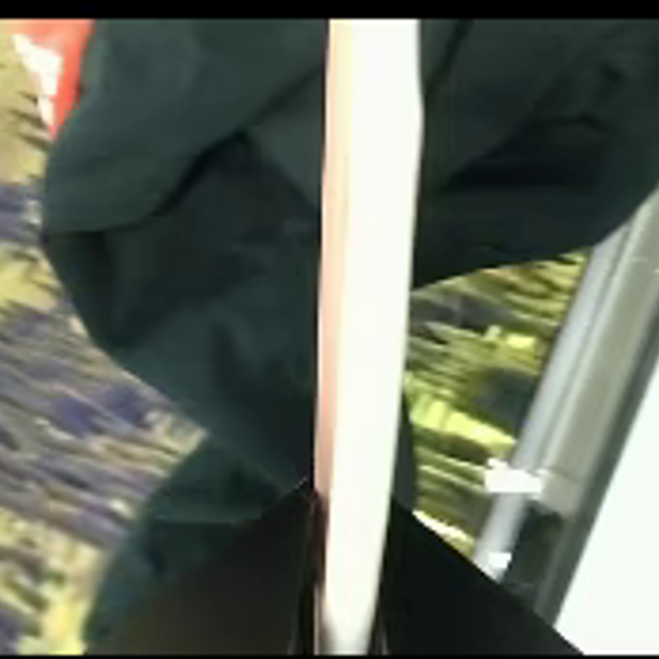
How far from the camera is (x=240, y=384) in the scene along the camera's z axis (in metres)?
0.342

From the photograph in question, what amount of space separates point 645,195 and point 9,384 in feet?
0.879

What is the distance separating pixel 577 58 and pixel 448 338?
11.9 centimetres

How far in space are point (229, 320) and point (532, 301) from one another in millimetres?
125

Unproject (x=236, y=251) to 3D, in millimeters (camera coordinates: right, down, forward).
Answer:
(-36, -30, 353)

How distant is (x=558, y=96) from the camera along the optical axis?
0.335 metres

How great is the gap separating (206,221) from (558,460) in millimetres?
171

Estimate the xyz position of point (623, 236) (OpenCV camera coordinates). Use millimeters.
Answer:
(120, -38, 375)

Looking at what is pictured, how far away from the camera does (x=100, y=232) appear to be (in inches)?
14.08

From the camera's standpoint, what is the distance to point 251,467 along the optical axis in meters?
0.348

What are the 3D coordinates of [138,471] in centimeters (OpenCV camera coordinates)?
(-7.9, 5.8, 37.2)

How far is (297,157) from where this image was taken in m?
0.347

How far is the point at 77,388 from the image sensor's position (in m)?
0.380

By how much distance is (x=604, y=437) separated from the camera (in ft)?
1.207

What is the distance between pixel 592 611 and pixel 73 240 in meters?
0.251

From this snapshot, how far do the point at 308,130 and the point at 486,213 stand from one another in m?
0.075

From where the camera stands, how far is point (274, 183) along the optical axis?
35.5cm

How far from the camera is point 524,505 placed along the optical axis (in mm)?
370
